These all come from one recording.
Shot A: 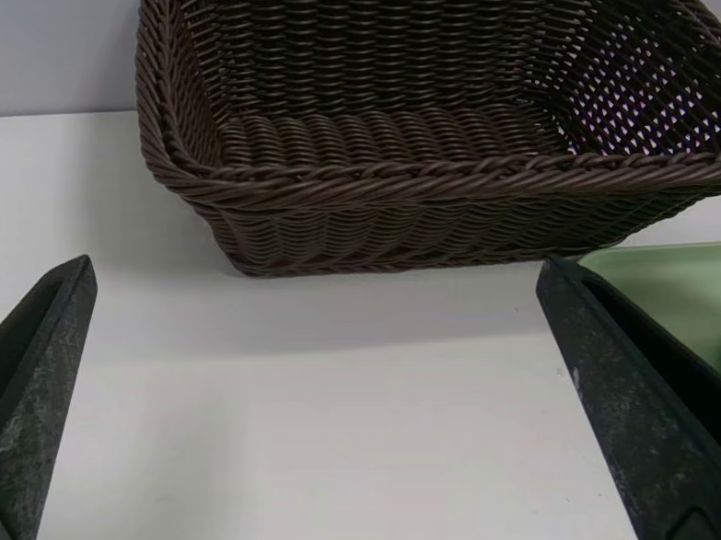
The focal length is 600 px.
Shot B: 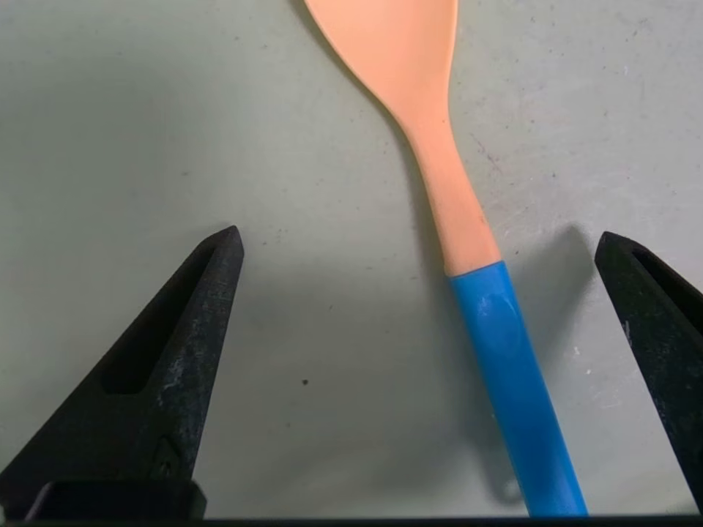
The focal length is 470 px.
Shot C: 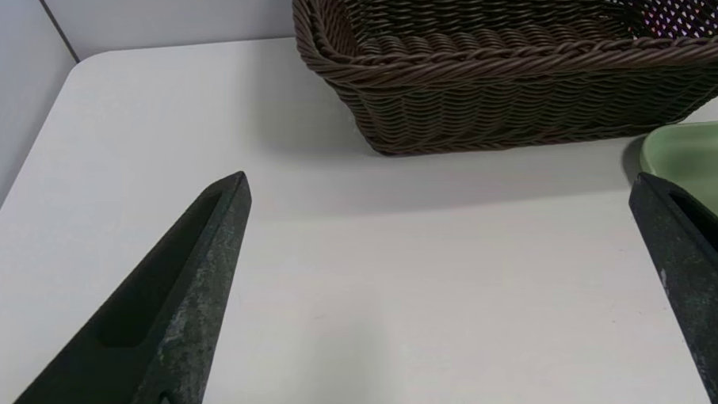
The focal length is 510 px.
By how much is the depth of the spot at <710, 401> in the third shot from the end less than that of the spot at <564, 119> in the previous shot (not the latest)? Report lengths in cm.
3.3 cm.

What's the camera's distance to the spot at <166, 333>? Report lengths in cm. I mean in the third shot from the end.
Around 29.1 cm.

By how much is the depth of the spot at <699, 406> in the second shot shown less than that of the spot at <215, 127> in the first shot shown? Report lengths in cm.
29.7 cm.

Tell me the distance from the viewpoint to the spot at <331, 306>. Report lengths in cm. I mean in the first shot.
Around 31.6 cm.

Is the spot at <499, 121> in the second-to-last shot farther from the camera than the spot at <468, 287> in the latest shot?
No.

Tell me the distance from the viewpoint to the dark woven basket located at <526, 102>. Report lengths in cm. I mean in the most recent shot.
Around 29.8 cm.

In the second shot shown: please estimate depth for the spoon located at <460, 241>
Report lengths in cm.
Around 11.8 cm.

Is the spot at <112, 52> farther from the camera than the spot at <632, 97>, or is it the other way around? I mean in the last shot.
The spot at <112, 52>.

